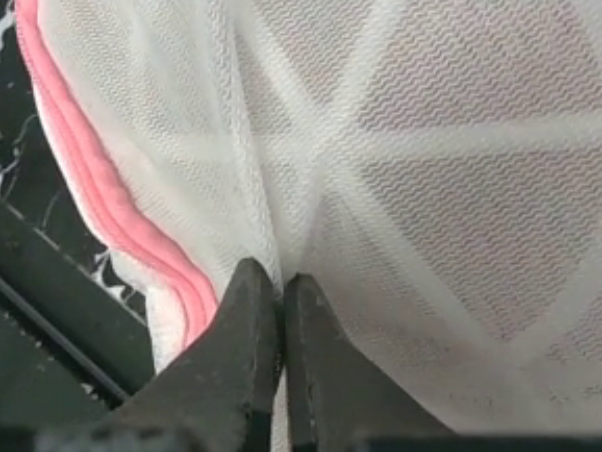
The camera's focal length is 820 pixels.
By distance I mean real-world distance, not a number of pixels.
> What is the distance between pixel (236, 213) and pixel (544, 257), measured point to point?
They're about 5 cm apart.
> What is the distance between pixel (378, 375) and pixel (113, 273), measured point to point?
They're about 32 cm apart.
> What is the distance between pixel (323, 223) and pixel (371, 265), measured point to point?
They're about 1 cm apart.
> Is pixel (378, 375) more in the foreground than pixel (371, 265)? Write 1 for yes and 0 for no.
1
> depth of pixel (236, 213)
Pixel (236, 213) sits about 14 cm away.
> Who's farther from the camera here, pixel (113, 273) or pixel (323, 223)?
Pixel (113, 273) is the farther one.
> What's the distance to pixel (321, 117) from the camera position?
Looks like 13 cm.
